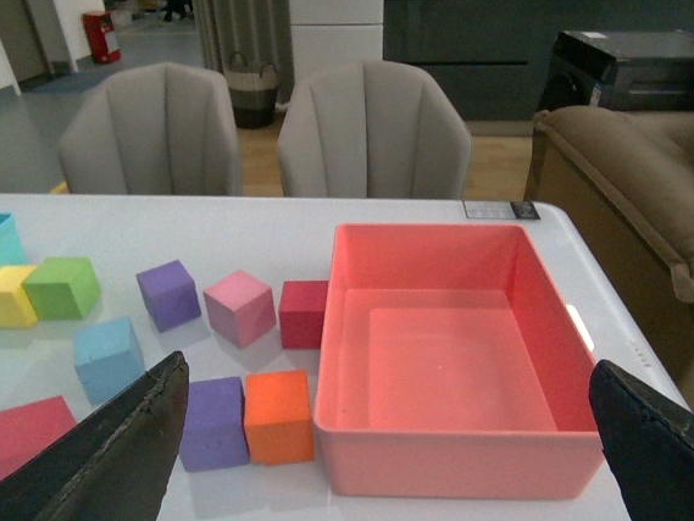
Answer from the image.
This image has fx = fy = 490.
- i need the depth for point column 251, row 431
Roughly is fine.
- Around 43 cm.
- How far off is point column 460, row 369 from whoever took this picture? Roughly is fine.
- Around 56 cm.
- is point column 343, row 294 further away than 100 cm from cam
True or false?
- False.
